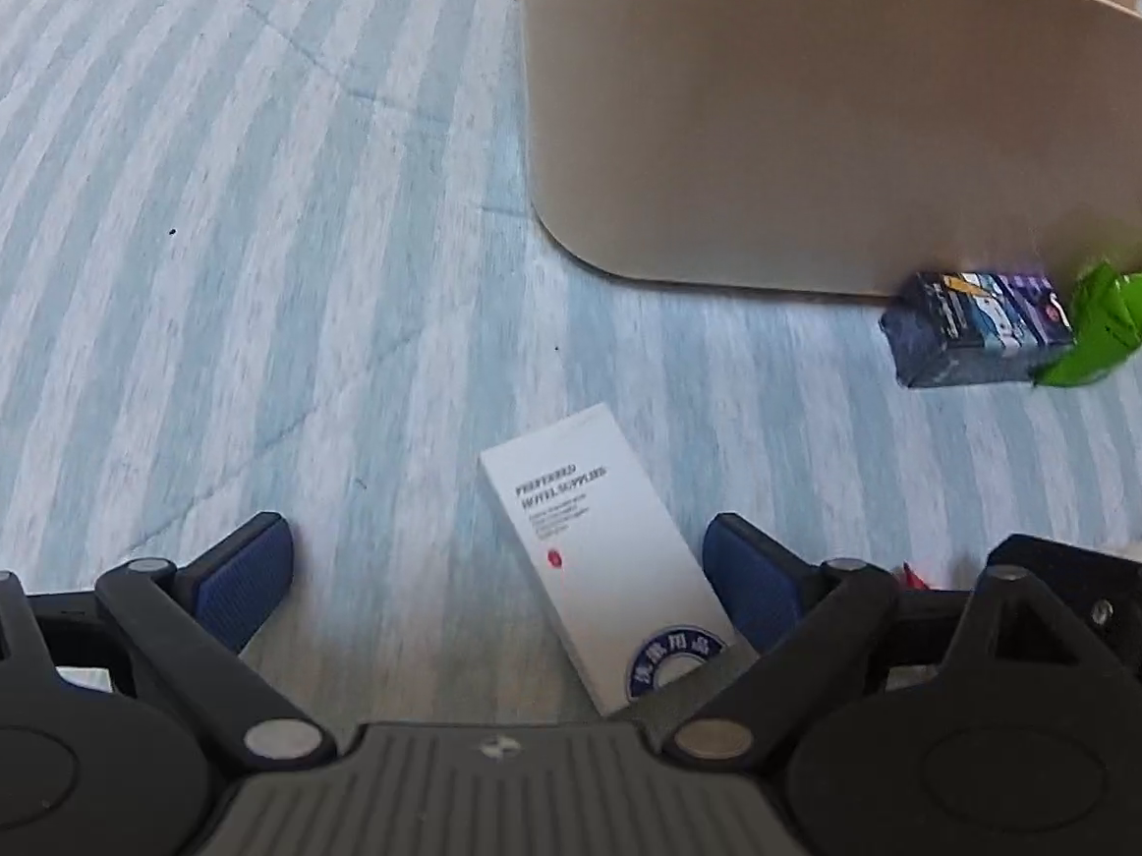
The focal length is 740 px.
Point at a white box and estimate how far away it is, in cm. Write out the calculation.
Location: (633, 603)
Endpoints: (541, 586), (669, 517)
Span in the image = √((669 - 541)² + (586 - 517)²) = 145 px
Real span ≈ 3.0 cm
Distance = focal length × real span / span in the image = 740 × 3.0 / 145 = 15.3 cm
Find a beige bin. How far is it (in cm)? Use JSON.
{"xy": [862, 88], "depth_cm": 12.2}
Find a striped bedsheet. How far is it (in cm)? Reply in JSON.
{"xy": [125, 222], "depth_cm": 19.0}
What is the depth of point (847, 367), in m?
0.180
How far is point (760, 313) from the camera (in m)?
0.188
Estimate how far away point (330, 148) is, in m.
0.207
